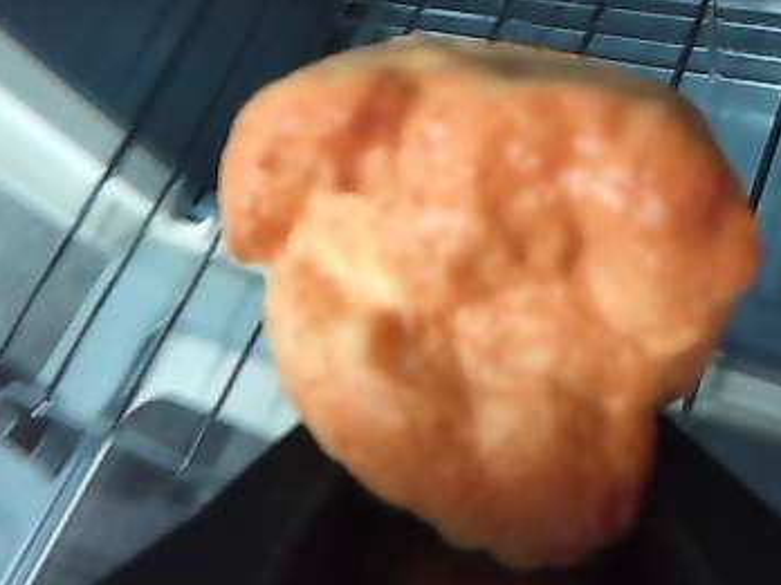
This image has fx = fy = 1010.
The estimated width of the golden-brown bread seen at (501, 231) is 45mm.
Measured from the camera, the golden-brown bread seen at (501, 231) is 83mm away.
